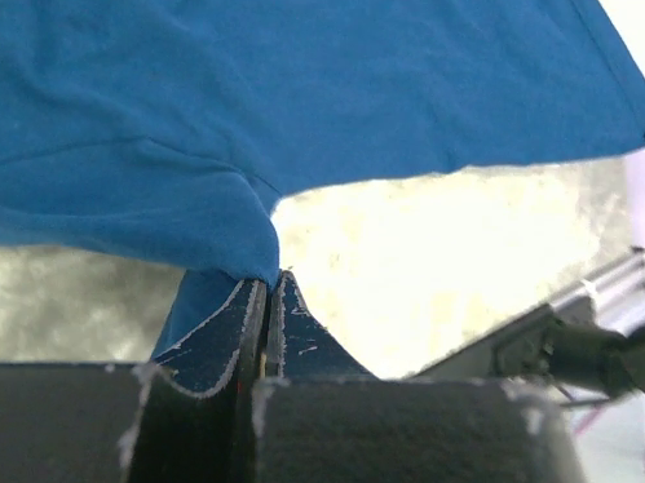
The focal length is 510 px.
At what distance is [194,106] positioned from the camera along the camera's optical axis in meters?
0.28

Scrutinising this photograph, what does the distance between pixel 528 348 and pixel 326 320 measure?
0.26 m

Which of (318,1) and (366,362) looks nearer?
(318,1)

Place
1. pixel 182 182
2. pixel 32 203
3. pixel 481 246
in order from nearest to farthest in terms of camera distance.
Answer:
1. pixel 32 203
2. pixel 182 182
3. pixel 481 246

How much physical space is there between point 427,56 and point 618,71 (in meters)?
0.20

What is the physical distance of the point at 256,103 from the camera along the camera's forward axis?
306 mm

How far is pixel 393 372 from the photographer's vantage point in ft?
1.32

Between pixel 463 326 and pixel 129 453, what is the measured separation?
0.45m

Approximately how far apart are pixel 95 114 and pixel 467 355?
36.4 centimetres

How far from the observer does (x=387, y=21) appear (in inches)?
14.91

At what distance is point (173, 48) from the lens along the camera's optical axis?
0.27 meters

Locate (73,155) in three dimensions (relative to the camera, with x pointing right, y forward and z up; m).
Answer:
(-0.123, 0.241, 0.042)

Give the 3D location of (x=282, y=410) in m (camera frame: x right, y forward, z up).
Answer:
(-0.003, 0.032, -0.011)

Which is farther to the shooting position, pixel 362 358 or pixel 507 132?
pixel 507 132

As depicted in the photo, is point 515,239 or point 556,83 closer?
point 556,83

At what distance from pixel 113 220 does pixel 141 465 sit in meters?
0.21

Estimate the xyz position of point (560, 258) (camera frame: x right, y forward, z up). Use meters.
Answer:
(0.264, 0.577, -0.019)

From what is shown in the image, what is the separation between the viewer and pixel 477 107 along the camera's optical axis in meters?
0.42

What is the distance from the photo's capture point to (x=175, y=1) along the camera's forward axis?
27.3cm

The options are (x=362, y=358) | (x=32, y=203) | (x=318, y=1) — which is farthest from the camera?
(x=362, y=358)

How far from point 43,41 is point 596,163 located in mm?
621

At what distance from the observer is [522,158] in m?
0.45

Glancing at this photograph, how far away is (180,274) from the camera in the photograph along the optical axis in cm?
28.4
